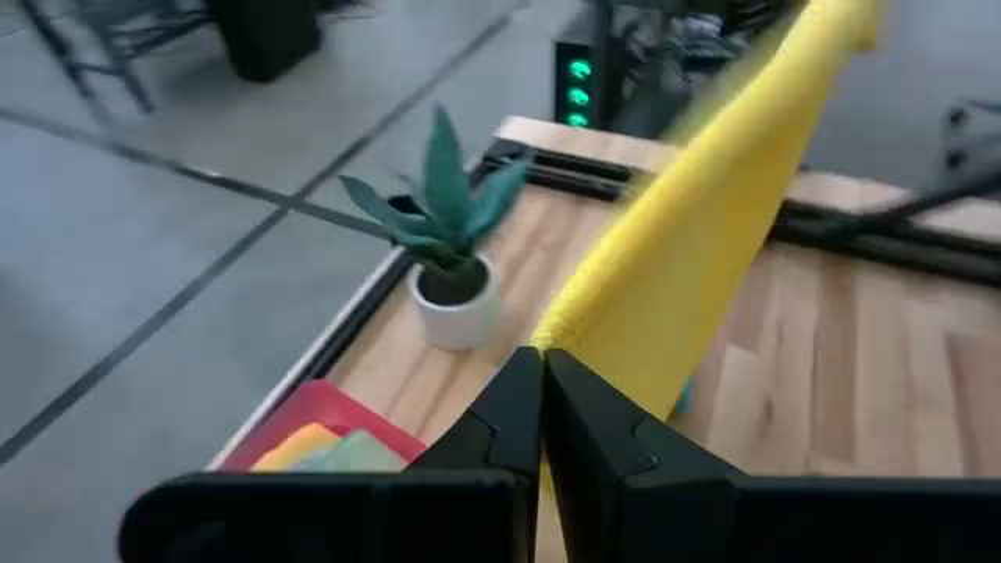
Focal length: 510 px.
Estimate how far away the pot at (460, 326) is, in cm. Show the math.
True size: about 9.0 cm
Edge pixels: (419, 310), (498, 298)
Apparent size = sqrt((498 - 419)^2 + (310 - 298)^2) = 80 px
Distance from the camera = focal length * true size / apparent size = 510 * 9.0 / 80 = 57.4 cm
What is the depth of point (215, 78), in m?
3.23
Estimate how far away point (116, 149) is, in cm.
274.4
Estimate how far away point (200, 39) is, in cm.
368.9
